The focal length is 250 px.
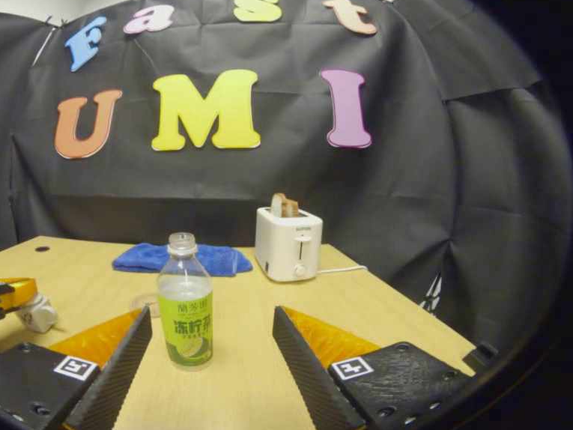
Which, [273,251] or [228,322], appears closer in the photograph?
[228,322]

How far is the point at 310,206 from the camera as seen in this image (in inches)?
28.55

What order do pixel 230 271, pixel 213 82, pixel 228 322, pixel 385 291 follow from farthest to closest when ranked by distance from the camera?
pixel 213 82 → pixel 230 271 → pixel 385 291 → pixel 228 322

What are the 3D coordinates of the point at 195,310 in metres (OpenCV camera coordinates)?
(-0.082, 0.107, 0.204)

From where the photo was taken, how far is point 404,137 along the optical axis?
2.216 ft

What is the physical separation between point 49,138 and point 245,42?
900mm

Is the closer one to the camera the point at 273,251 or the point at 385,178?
the point at 273,251

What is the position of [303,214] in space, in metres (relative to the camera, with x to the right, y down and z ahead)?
(0.043, -0.001, 0.584)

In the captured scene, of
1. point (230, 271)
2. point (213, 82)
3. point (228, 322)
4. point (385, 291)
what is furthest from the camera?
point (213, 82)

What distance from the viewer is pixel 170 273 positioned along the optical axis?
202mm

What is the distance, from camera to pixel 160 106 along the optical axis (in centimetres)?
61.6

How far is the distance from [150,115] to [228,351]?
2.499ft

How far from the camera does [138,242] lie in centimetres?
66.7

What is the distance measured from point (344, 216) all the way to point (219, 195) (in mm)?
388

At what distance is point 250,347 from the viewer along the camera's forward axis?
0.290m

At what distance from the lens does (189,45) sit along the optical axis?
1.956 ft

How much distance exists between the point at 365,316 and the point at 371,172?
0.483 meters

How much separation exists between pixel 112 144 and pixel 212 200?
1.367 feet

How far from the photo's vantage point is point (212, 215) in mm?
685

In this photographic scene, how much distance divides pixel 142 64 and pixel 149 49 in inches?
3.09

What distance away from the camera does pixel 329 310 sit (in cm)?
40.9

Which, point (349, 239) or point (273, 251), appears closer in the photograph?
point (273, 251)

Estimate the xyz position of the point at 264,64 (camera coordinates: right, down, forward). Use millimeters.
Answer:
(-33, -546, 635)
